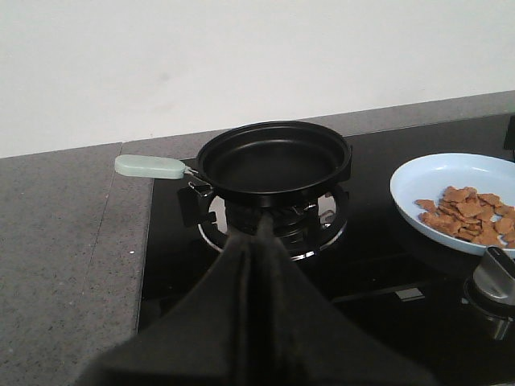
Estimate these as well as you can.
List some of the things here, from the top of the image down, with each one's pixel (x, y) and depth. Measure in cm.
black frying pan: [269, 164], 45.9 cm
white plate: [427, 177], 50.2 cm
brown food piece: [472, 192], 45.9 cm
brown food piece: [451, 194], 46.2 cm
brown food piece: [491, 199], 45.1 cm
brown food piece: [428, 205], 45.8 cm
brown food piece: [468, 210], 43.0 cm
brown food piece: [488, 211], 43.2 cm
brown food piece: [448, 225], 41.8 cm
brown food piece: [484, 239], 39.7 cm
black gas stove: [407, 290], 36.3 cm

